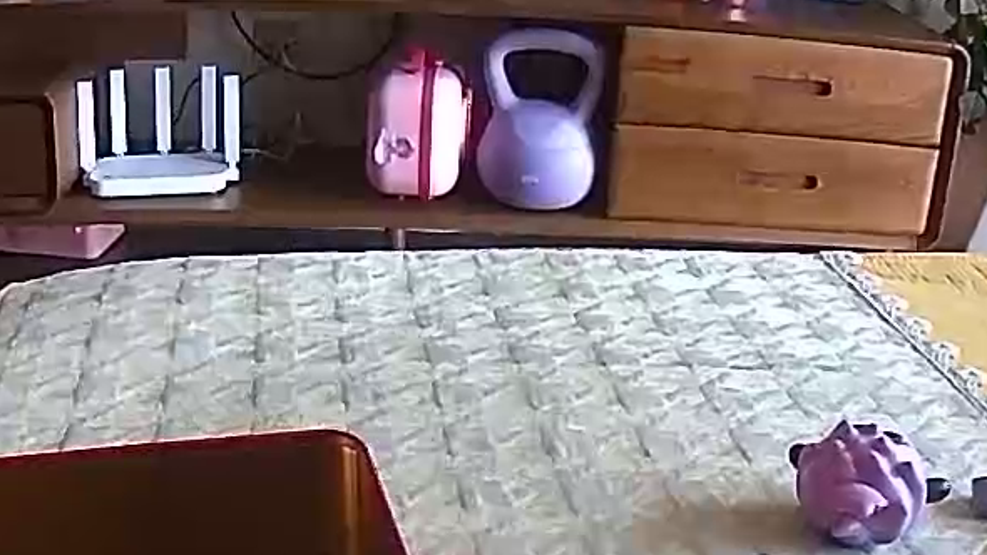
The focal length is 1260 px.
Suppose the right side of the image were blacked out. Would the purple toy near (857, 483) be hidden?
yes
With x increasing rightward, is the step dx from the purple toy to the image centre positive?
no
